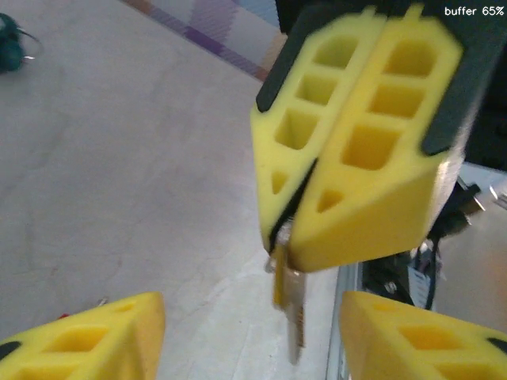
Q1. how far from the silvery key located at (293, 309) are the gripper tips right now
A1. ~0.015 m

